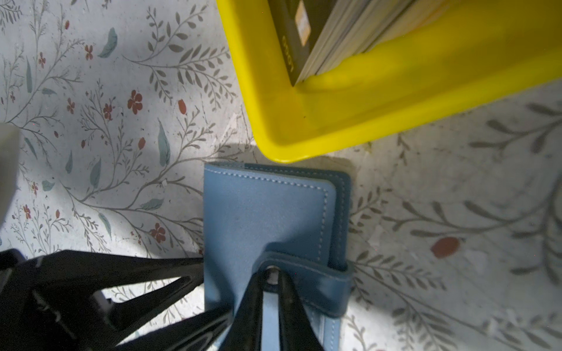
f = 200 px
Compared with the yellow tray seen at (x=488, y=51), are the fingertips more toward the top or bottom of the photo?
The fingertips are nearer the bottom of the photo than the yellow tray seen at (x=488, y=51).
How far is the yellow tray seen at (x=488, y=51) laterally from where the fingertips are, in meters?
The side offset from the fingertips to the yellow tray works out to 0.077 m to the right.
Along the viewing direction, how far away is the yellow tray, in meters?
From where the picture was taken, the yellow tray is about 0.071 m away.
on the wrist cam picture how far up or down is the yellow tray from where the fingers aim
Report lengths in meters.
Looking through the wrist camera, the vertical separation between the gripper's forward line and the yellow tray is 0.092 m up.
